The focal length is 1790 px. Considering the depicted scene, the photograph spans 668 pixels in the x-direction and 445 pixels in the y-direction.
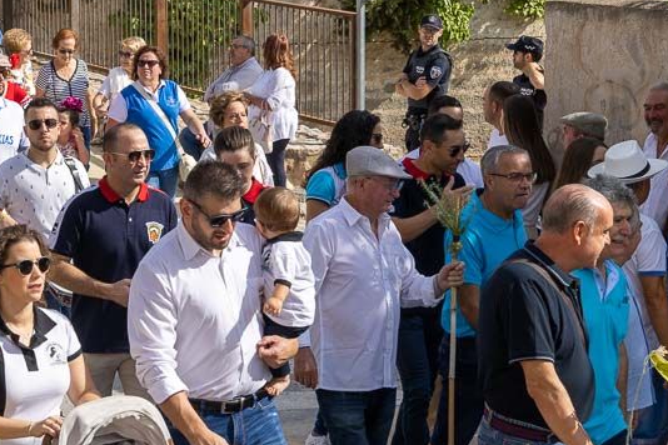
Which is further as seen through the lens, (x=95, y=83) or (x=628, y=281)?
(x=95, y=83)

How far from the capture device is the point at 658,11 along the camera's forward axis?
37.1ft

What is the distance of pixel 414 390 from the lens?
8.85 meters

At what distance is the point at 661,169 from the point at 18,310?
14.0ft

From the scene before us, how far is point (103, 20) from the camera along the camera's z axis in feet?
68.2

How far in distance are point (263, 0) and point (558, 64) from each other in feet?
24.9

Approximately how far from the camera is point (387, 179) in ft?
26.0

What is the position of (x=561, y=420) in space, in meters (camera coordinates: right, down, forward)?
(0.78, 0.68, 6.16)

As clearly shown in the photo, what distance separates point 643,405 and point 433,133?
1.98m

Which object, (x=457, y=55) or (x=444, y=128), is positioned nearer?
(x=444, y=128)

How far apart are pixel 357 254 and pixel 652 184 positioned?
2580 millimetres

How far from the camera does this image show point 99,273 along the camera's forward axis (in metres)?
8.04

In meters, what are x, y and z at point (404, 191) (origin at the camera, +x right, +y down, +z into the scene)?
(0.37, -0.16, 9.32)

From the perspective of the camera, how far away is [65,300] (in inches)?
381

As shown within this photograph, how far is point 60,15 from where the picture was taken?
21428mm

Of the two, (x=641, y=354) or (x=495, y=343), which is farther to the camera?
(x=641, y=354)

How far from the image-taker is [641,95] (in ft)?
37.6

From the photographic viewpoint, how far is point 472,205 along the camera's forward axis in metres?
8.56

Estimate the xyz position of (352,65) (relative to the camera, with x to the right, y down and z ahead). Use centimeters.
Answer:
(19, -166, 1884)

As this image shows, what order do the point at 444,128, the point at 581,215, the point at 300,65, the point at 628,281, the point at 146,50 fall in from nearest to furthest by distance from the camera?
the point at 581,215, the point at 628,281, the point at 444,128, the point at 146,50, the point at 300,65

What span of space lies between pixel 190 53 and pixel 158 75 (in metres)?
7.54

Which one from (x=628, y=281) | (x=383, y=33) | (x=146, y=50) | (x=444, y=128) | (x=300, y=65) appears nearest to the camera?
(x=628, y=281)

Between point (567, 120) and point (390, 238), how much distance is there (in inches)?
101
